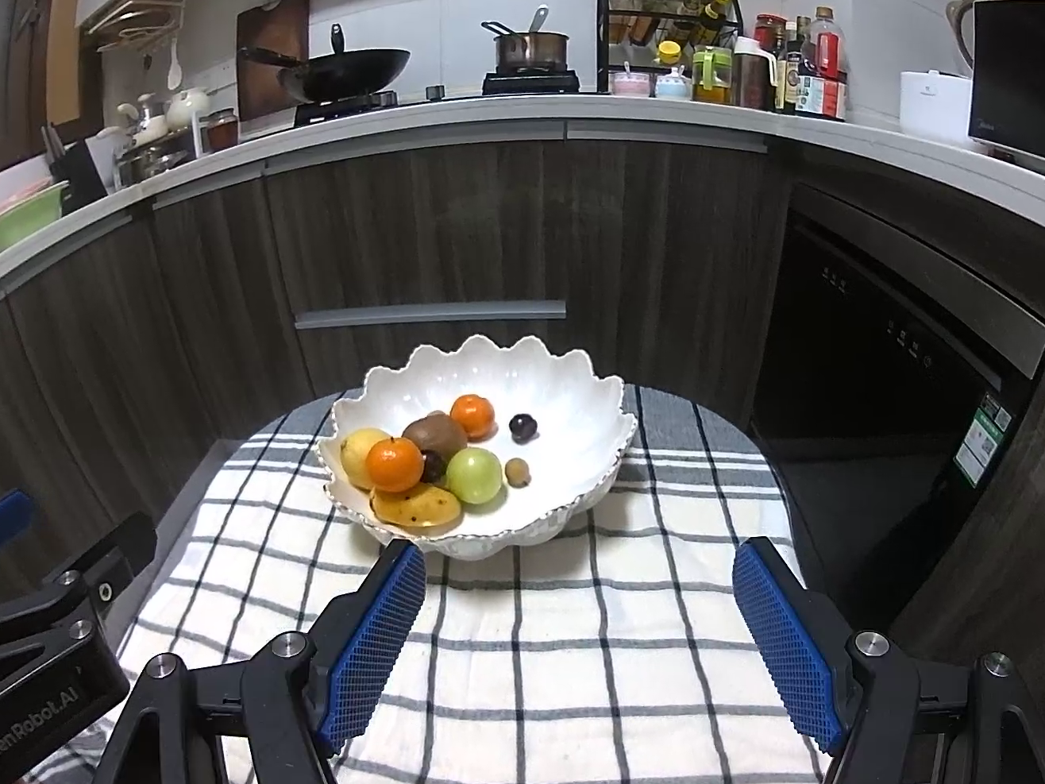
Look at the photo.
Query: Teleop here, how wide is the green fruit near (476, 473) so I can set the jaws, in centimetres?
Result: 4.8 cm
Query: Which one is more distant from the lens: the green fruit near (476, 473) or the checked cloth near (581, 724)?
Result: the green fruit
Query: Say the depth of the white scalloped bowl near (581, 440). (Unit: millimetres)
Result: 476 mm
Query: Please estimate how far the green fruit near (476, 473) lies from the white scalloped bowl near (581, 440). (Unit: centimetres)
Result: 11.9 cm
